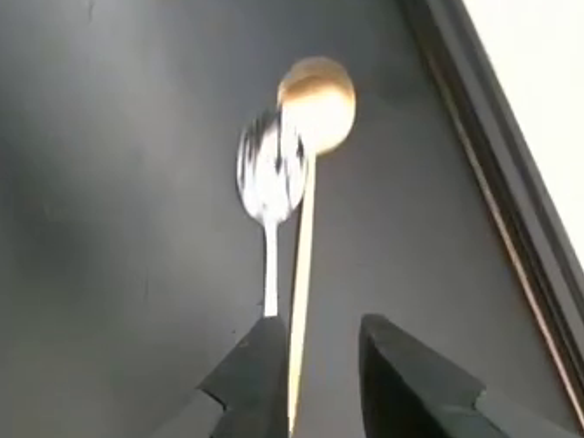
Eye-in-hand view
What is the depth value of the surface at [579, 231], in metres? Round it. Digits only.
0.32
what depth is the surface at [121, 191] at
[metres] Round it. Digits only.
0.28
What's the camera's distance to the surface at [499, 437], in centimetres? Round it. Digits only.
6
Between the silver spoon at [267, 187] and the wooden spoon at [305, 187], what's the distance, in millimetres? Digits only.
20
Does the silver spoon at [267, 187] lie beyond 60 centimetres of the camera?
no
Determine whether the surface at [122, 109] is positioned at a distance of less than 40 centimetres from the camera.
yes
